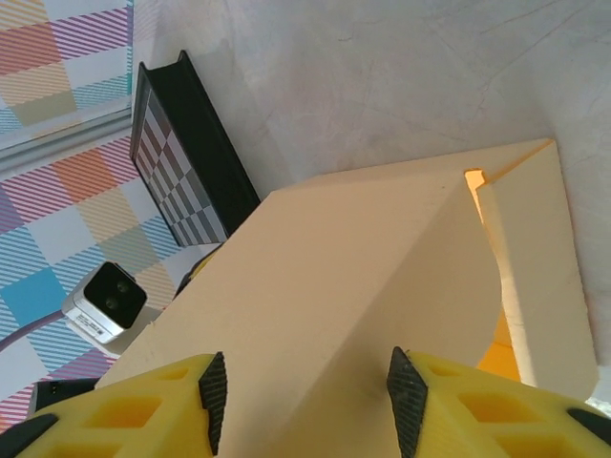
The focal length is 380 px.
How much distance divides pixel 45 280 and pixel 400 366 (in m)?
0.782

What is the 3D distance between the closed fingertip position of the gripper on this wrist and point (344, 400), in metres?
0.012

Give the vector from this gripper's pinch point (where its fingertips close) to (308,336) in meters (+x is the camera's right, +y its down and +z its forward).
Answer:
(0.001, -0.005, 0.014)

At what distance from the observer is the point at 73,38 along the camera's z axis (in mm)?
461

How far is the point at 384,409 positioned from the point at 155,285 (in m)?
0.739

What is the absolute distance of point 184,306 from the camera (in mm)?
176

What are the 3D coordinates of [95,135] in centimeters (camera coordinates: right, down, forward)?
(-39.9, -18.4, 72.4)

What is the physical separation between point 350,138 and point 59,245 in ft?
2.267

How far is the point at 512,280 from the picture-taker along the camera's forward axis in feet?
0.409

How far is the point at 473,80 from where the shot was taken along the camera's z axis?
138 millimetres

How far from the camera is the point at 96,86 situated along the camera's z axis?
0.600m

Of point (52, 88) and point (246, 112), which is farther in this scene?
point (52, 88)

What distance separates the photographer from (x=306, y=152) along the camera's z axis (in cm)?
25.6

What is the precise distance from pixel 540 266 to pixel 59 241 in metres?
0.785

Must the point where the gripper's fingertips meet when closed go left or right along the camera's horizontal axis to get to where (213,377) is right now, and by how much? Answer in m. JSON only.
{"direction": "left", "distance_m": 0.021}

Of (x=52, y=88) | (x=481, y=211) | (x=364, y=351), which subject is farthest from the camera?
(x=52, y=88)

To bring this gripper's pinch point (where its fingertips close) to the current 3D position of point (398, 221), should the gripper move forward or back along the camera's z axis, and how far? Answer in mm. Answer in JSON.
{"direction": "forward", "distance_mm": 31}

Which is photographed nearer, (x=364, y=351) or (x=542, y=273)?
(x=364, y=351)

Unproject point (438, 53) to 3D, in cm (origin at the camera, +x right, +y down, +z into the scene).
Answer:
(5.3, -6.9, 14.5)

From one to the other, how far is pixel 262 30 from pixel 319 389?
218 mm

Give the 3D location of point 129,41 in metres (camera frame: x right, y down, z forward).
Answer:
(-0.241, -0.265, 0.522)

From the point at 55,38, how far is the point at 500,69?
51.4cm

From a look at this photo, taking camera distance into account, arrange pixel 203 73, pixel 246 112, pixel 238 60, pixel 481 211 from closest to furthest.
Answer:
pixel 481 211, pixel 238 60, pixel 246 112, pixel 203 73

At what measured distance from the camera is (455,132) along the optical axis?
0.155 m

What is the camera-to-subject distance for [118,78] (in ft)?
1.996

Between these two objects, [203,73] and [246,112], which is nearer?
[246,112]

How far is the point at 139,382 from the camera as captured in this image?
7.4 cm
